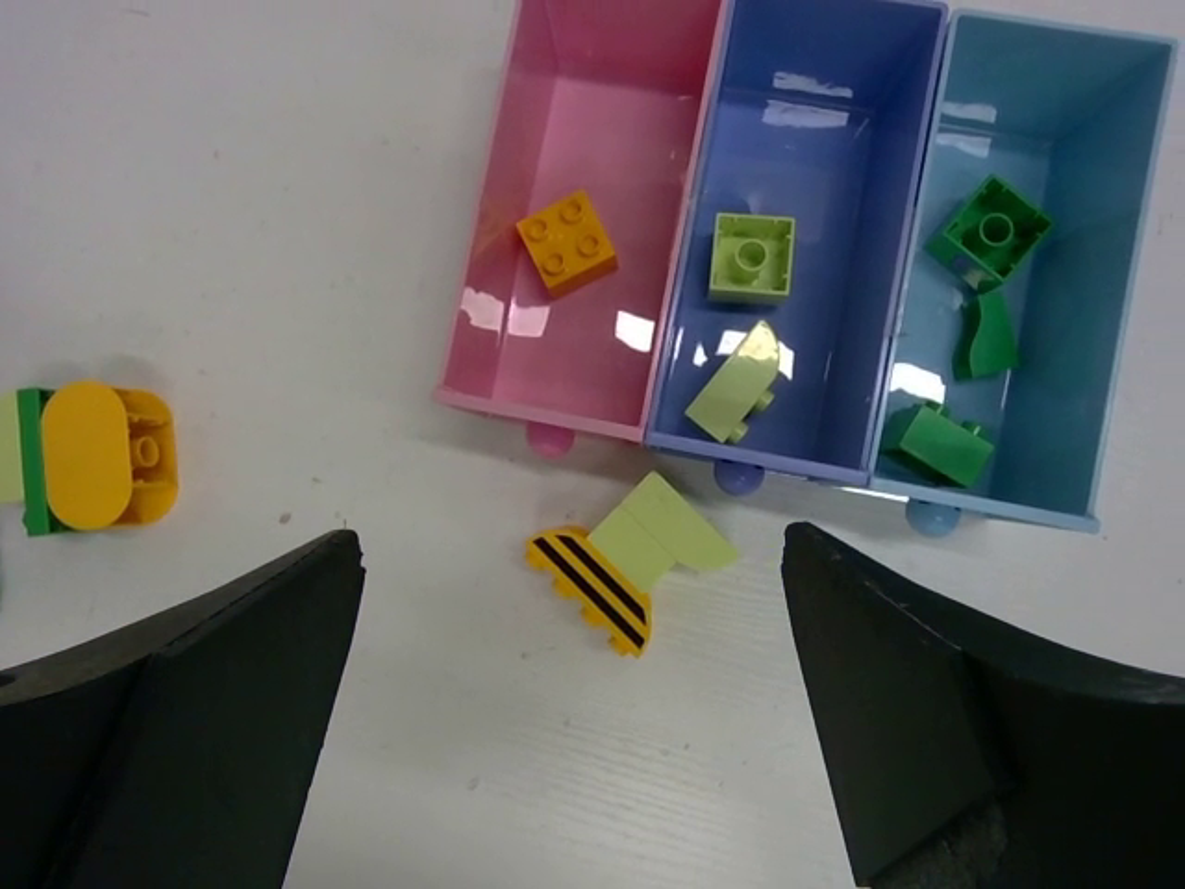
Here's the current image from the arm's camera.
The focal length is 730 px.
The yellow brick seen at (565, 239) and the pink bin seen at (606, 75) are 8 cm apart.
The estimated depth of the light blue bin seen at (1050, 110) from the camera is 29 cm.
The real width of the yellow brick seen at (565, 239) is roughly 3 cm.
